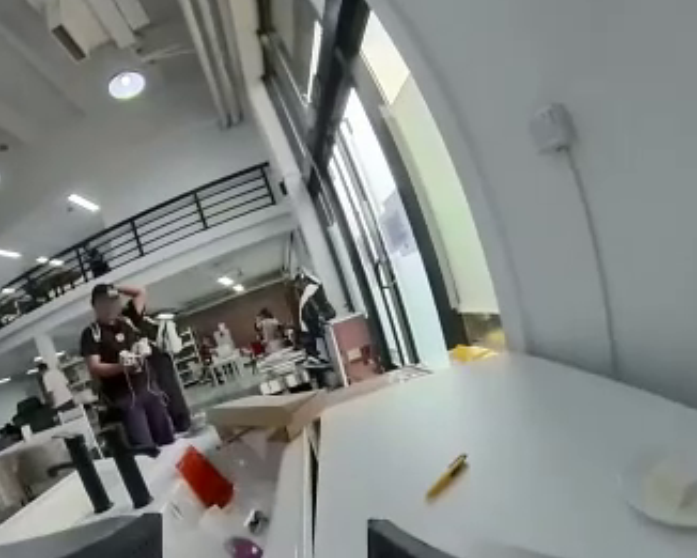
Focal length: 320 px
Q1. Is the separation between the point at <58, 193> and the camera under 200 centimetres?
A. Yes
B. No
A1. B

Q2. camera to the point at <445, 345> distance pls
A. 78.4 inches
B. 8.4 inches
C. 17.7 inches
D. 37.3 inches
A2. A

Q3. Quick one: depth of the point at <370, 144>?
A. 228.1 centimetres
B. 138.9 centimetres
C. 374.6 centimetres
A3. A

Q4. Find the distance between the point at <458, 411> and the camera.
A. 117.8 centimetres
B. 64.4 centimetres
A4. B

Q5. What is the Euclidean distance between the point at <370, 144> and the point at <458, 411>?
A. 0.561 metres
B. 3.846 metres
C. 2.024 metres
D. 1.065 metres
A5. C

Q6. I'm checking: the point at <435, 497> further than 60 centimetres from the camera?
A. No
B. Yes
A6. A

